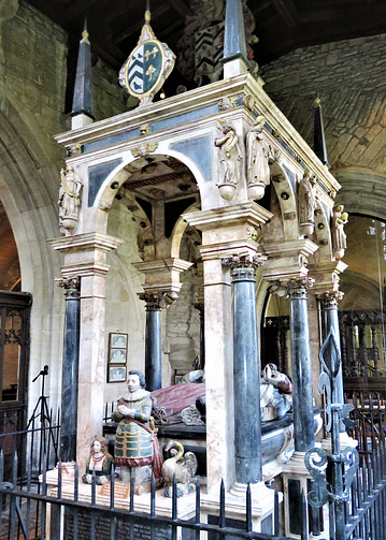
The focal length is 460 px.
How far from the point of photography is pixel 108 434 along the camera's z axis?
4.35m

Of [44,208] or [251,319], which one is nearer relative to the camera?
[251,319]

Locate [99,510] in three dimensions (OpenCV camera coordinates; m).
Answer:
(-0.43, 1.11, 2.10)

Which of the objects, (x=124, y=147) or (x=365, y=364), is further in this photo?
(x=365, y=364)

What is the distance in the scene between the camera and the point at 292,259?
15.1 ft

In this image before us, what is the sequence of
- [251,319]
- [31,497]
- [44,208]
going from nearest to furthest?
[31,497] → [251,319] → [44,208]

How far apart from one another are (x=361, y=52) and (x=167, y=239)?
17.2 feet

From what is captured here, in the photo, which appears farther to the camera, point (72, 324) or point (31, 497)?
point (72, 324)

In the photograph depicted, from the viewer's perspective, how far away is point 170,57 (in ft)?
13.3

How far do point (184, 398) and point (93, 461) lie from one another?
47.6 inches

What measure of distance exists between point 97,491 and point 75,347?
1250 millimetres

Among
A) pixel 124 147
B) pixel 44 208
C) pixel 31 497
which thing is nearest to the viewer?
pixel 31 497

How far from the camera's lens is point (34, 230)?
23.9ft

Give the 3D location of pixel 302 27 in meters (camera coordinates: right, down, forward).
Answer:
(1.94, -4.29, 8.19)

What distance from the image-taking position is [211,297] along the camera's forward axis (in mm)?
3552

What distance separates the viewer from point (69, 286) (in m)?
4.25

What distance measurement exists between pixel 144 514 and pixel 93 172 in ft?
10.3

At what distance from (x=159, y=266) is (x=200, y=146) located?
91.3 inches

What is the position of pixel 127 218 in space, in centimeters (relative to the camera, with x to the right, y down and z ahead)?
(-123, -97, 878)

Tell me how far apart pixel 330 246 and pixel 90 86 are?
3272 mm

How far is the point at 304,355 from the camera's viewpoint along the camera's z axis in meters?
4.55

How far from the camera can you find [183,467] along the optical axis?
11.5 ft

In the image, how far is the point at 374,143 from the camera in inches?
305
